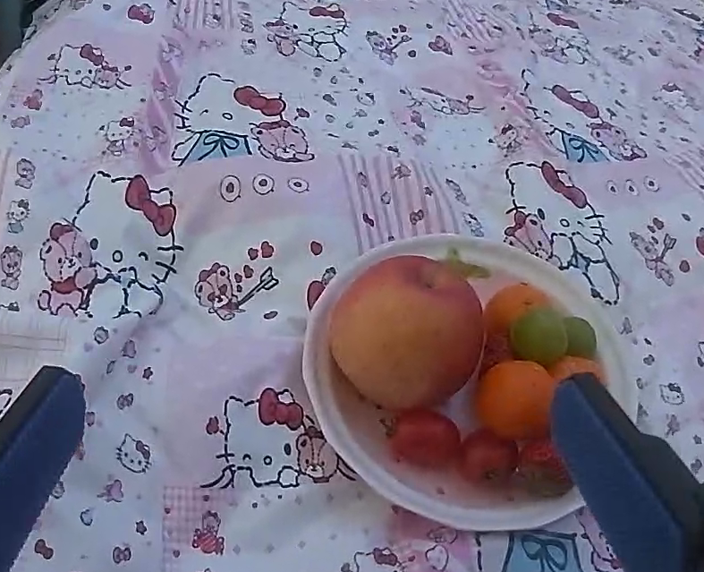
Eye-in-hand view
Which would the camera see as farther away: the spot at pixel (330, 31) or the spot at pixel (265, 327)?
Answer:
the spot at pixel (330, 31)
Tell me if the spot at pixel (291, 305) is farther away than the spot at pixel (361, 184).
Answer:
nope
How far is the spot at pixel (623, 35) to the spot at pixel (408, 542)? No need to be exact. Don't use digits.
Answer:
seven hundred fourteen millimetres
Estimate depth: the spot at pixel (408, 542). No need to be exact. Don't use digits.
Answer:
two hundred forty millimetres
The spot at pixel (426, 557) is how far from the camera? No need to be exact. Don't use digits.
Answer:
two hundred thirty millimetres
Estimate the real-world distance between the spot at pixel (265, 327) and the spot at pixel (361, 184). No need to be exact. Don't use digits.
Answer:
one hundred thirty-two millimetres
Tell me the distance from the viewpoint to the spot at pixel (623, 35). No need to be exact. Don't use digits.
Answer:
six hundred fifty millimetres
